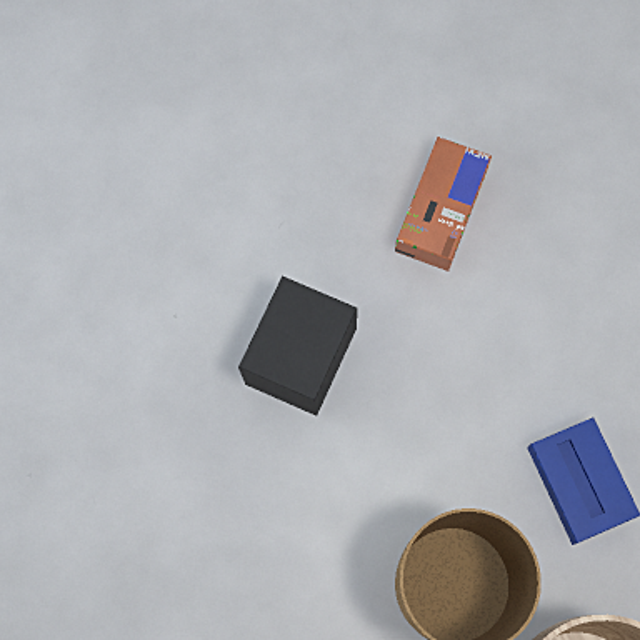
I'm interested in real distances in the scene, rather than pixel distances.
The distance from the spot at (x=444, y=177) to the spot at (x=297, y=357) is 149 mm.
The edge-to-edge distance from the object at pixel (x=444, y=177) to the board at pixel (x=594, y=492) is 117 mm.
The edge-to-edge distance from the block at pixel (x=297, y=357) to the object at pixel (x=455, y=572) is 91 mm.
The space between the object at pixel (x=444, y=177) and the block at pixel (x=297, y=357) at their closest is 55 mm.
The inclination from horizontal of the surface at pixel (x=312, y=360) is 0 degrees.
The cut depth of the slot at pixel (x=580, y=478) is 4 mm.
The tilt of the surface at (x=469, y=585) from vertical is 90 degrees.
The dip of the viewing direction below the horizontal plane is 75 degrees.
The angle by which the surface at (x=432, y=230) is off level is 0 degrees.
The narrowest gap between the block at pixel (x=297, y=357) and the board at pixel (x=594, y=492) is 121 mm.
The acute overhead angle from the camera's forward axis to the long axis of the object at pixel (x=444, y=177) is 26 degrees.
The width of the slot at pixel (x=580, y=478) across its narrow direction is 9 mm.
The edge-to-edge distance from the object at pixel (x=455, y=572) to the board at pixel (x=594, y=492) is 40 mm.
